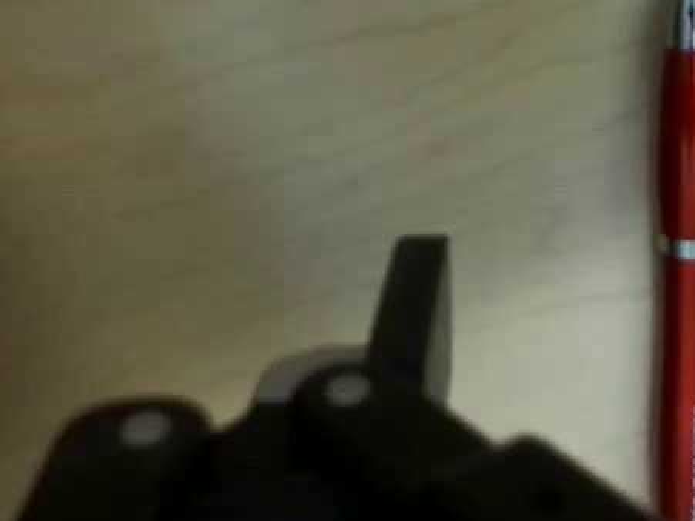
The pen near 689,157 is how far from the camera? 21.1 cm
the camera and the point at 279,250 less than 40 cm apart? yes
So how far away from us is the point at 509,213 in this picture? 22.9 cm
What is the direct line distance between the point at 527,315 and the pen near 689,157? 4.9 cm
What's the range from the camera to the point at 527,315? 23.7 cm
what is distance of the point at 475,330 to the camera 24.0 cm
I want to know how far the point at 629,435 is from the camera. 24.6 cm
